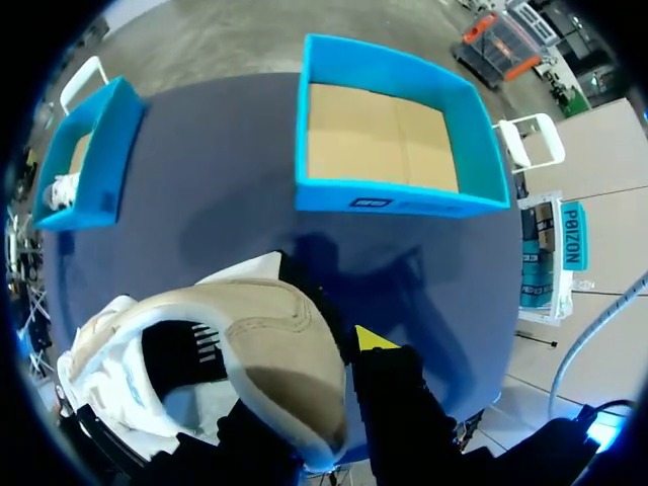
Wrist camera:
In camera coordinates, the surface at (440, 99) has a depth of 15 inches.
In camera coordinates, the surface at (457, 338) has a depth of 17 inches.
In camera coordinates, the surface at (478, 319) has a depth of 17 inches.
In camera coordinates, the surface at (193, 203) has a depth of 12 inches.
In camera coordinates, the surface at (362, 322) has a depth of 15 inches.
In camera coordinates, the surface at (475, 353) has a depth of 17 inches.
